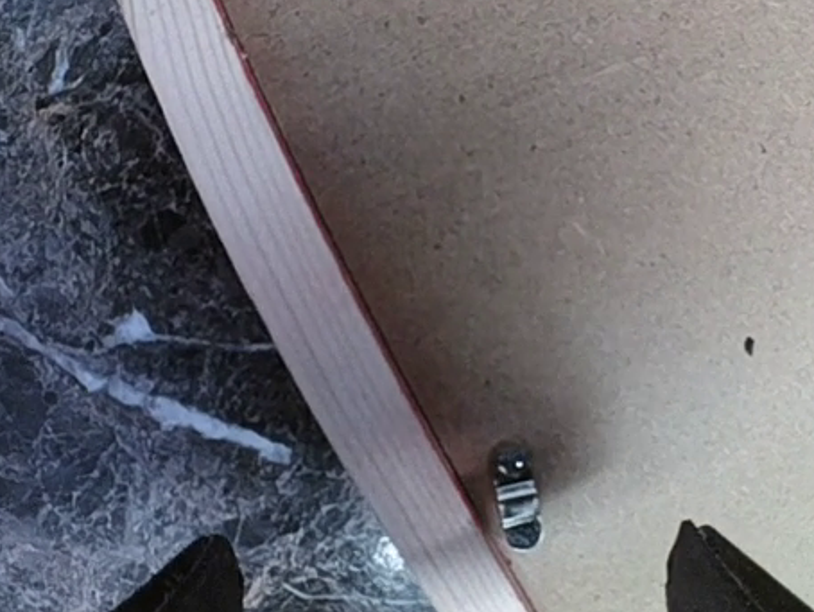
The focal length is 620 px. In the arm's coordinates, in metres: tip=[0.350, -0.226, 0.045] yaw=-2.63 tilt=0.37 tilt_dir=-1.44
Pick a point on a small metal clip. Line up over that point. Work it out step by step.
Small metal clip: pixel (519, 503)
Going straight down, the gripper lands at: (447, 537)
Offset right in the image ≈ 0.015 m
Offset up in the image ≈ 0.002 m
Image right, in the arm's axes = (cos(yaw), sin(yaw)) = (cos(-2.63), sin(-2.63)) = (-0.872, -0.490)
Image up, in the arm's axes = (-sin(yaw), cos(yaw)) = (0.490, -0.872)
Move = offset right × image right + offset up × image up = 0.015 × (-0.872, -0.490) + 0.002 × (0.490, -0.872) = (-0.012, -0.009) m
New position = tip + move = (0.350, -0.226) + (-0.012, -0.009) = (0.338, -0.235) m
Length of the move = √((-0.012)² + (-0.009)²) = 0.015 m
Lined up before moving (within 0.02 m)? 0.015 < 0.02, so yes
